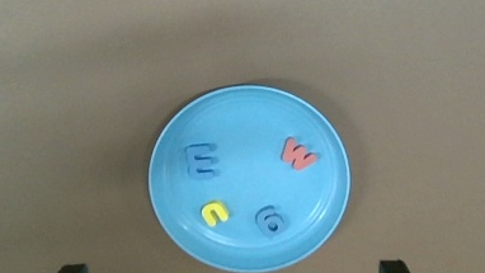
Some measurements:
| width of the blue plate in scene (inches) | 7.7 |
